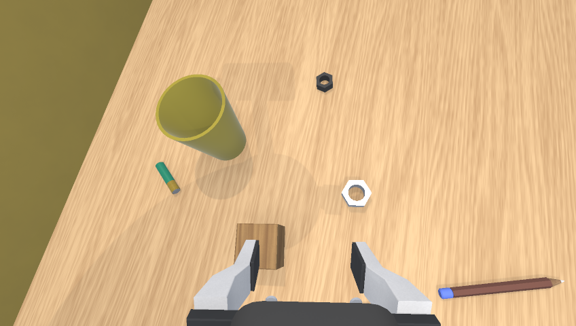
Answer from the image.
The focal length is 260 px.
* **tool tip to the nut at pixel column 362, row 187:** 13 centimetres.
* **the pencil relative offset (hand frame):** Right 17 centimetres, down 6 centimetres and forward 5 centimetres.
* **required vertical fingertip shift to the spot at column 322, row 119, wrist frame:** Up 8 centimetres.
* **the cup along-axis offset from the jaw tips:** 14 centimetres.
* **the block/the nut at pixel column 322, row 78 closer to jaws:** The block.
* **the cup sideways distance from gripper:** Left 11 centimetres.
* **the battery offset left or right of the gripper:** Left 16 centimetres.
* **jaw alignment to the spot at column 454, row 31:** Right 19 centimetres and up 18 centimetres.
